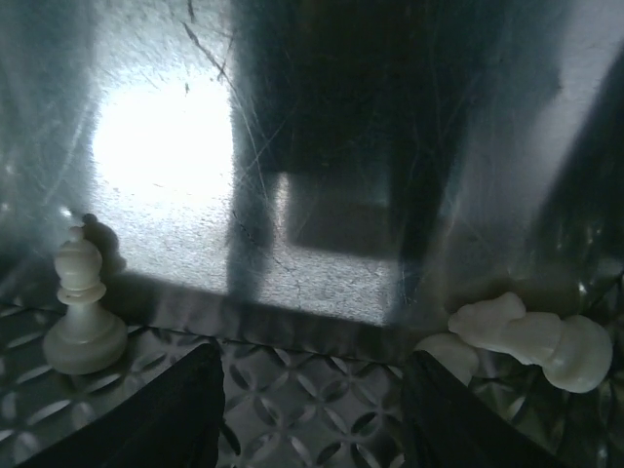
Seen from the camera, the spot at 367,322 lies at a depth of 4.2 inches.
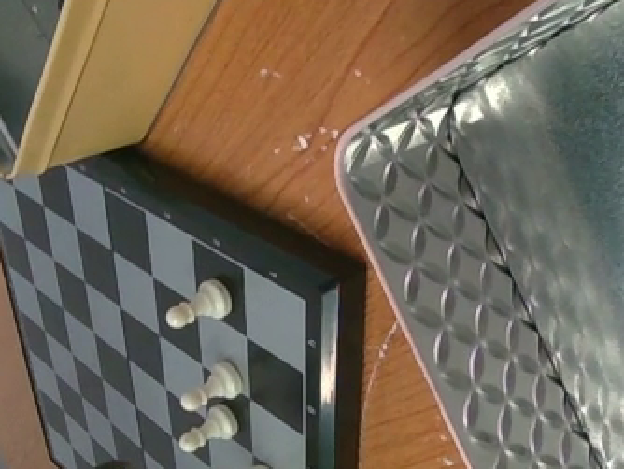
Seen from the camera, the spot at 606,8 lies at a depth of 6.2 inches.
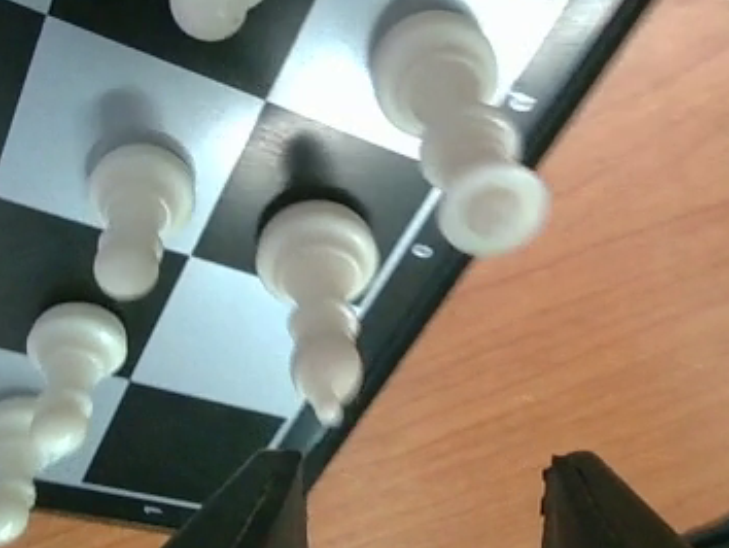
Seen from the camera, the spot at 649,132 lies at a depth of 5.9 inches.
